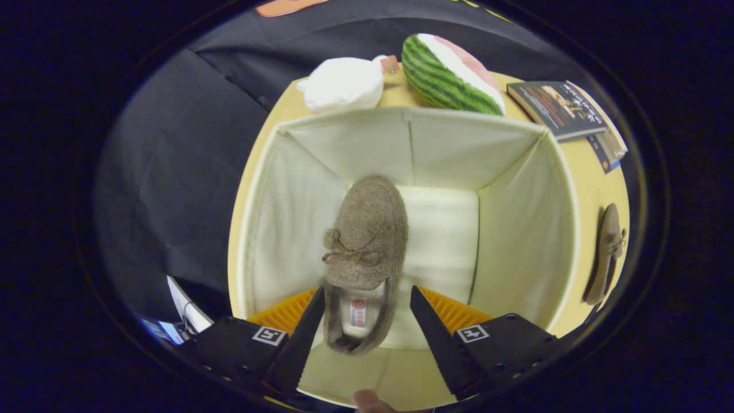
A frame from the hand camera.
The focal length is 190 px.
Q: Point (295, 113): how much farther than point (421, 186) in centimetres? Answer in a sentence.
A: Depth-wise, point (295, 113) exceeds point (421, 186) by 12.1 cm.
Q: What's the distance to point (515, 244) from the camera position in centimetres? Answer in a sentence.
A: Relative to the camera, point (515, 244) sits at a depth of 11.9 cm.
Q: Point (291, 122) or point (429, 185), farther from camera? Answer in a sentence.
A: Of point (291, 122) and point (429, 185), the one sitting further away is point (429, 185).
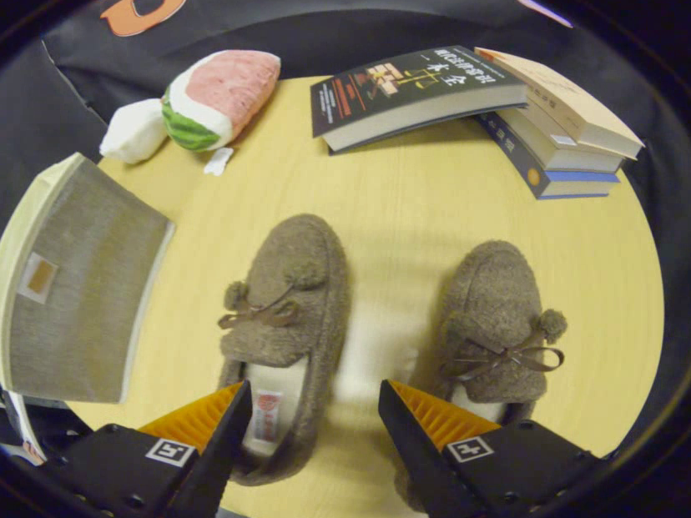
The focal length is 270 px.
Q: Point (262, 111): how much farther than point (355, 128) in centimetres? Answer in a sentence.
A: Depth-wise, point (262, 111) exceeds point (355, 128) by 11.9 cm.
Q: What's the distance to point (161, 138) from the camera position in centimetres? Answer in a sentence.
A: Relative to the camera, point (161, 138) sits at a depth of 36.1 cm.
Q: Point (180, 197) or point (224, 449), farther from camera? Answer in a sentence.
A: Of point (180, 197) and point (224, 449), the one sitting further away is point (180, 197).
